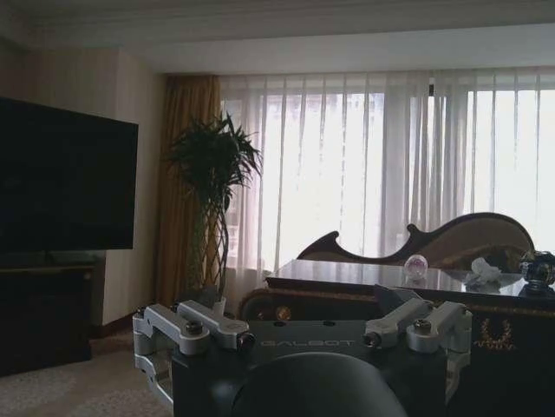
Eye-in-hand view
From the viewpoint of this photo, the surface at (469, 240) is 7.6 feet away.
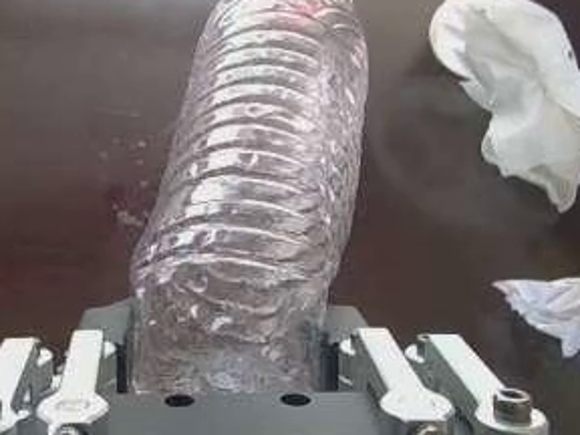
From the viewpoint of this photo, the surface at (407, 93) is 1.4 feet away.
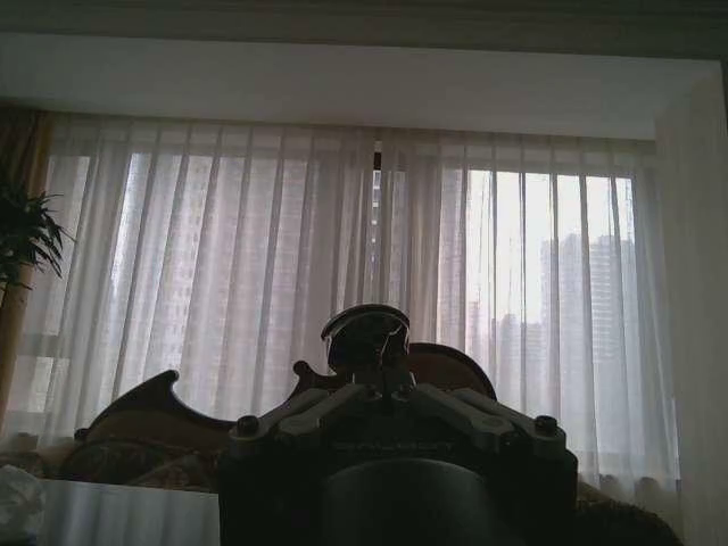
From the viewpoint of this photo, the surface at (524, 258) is 8.3 feet away.
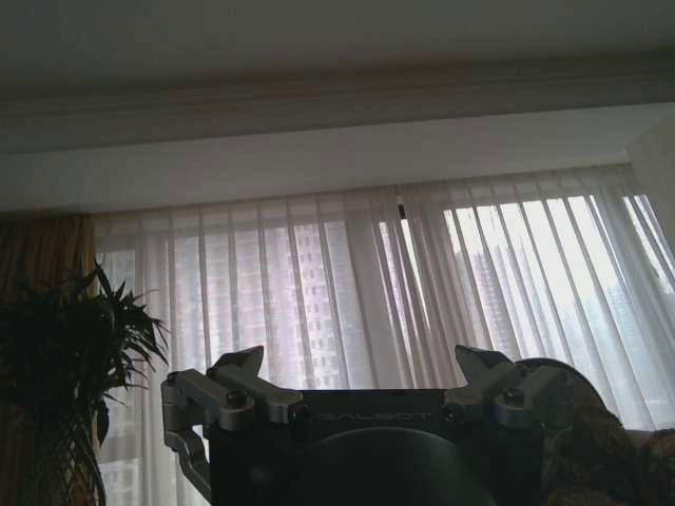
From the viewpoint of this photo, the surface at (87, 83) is 5.9 feet away.
